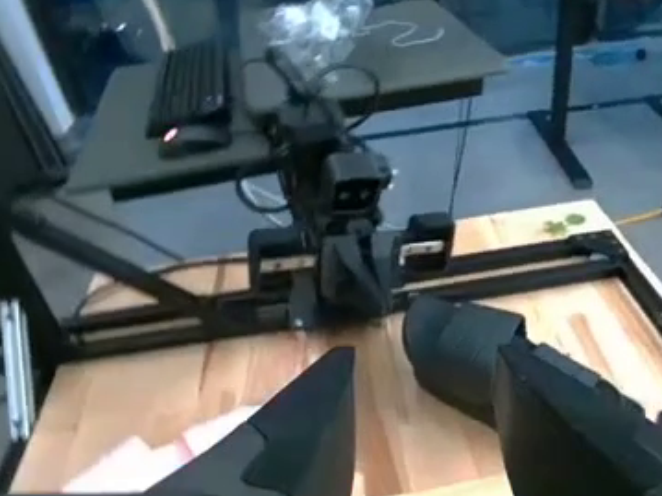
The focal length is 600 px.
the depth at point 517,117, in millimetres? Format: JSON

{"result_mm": 3292}

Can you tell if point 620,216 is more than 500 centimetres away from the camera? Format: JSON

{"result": false}

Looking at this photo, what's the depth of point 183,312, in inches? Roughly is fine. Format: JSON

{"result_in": 30}

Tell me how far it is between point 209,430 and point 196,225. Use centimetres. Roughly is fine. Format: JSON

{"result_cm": 215}

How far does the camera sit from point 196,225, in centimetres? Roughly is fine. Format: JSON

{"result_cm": 267}

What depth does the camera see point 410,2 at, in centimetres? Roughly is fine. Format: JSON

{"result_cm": 143}

